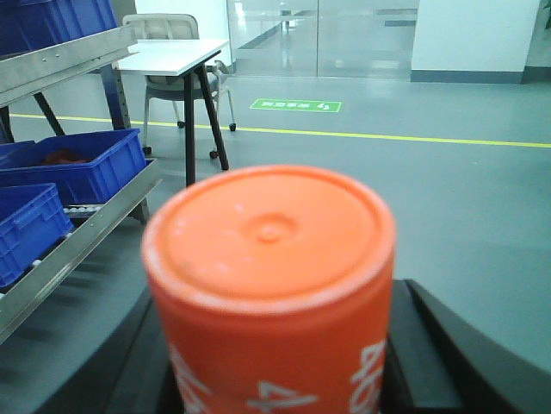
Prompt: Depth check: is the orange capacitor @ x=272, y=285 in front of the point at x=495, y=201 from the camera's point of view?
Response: Yes.

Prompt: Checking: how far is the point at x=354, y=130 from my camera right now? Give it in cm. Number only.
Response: 305.0

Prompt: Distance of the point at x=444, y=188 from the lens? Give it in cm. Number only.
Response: 227.1

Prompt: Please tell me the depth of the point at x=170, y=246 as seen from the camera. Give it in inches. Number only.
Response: 3.1

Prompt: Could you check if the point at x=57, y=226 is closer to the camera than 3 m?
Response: Yes.

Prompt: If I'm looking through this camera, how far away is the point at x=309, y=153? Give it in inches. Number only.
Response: 107.6

